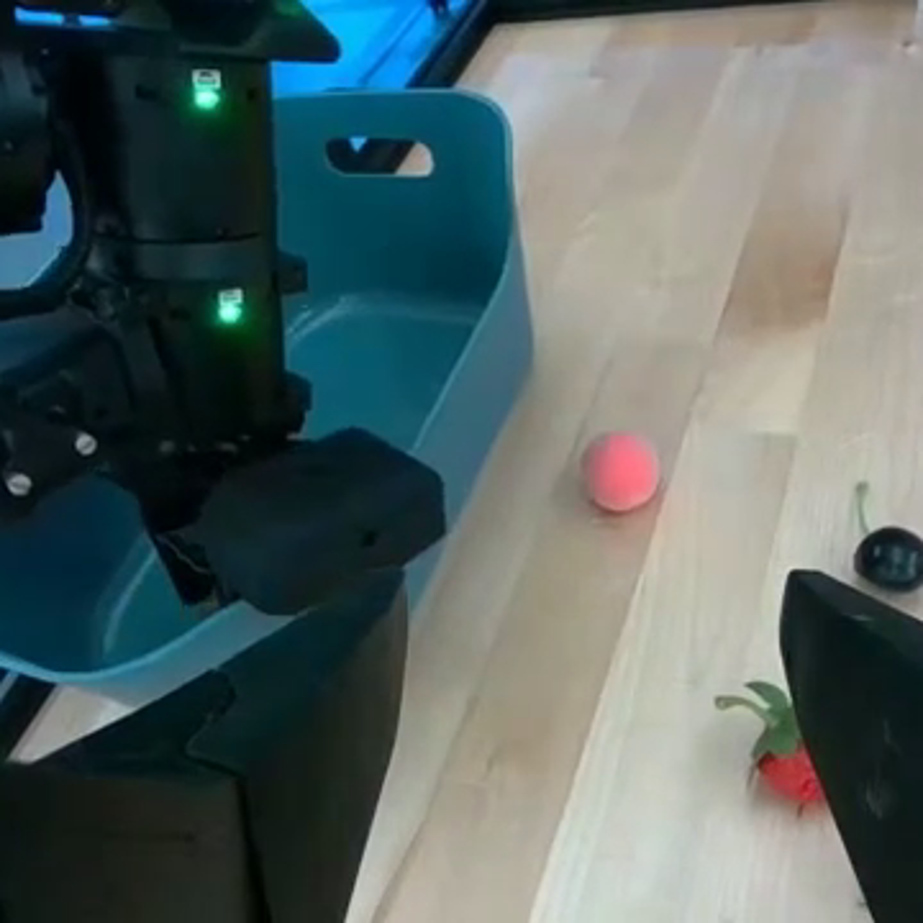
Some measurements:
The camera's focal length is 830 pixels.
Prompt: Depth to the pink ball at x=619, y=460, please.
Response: 341mm

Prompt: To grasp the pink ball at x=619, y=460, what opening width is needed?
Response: 30mm

